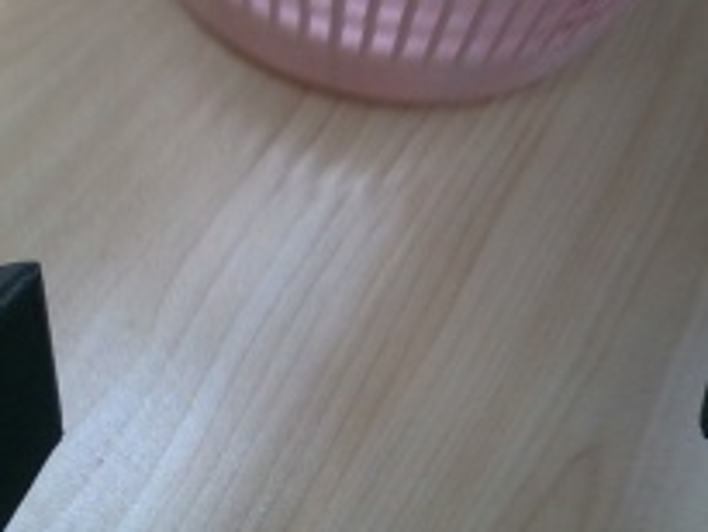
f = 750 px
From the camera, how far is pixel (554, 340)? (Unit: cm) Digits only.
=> 23.0
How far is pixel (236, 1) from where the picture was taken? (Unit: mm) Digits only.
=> 231
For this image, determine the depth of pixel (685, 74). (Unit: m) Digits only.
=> 0.277
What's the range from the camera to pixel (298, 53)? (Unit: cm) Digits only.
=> 23.9
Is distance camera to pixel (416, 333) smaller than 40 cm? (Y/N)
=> Y.
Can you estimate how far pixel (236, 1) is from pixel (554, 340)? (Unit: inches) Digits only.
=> 5.6
